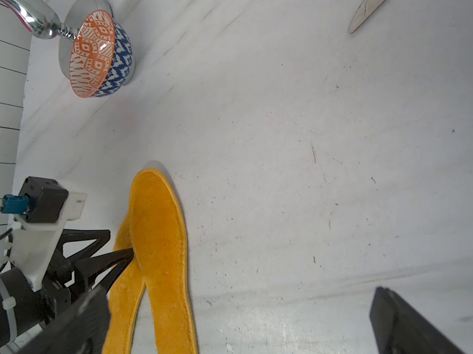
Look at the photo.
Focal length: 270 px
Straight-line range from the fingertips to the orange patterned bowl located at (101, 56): 44.7 cm.
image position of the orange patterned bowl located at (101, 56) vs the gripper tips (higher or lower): Higher.
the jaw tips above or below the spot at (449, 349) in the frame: Above.
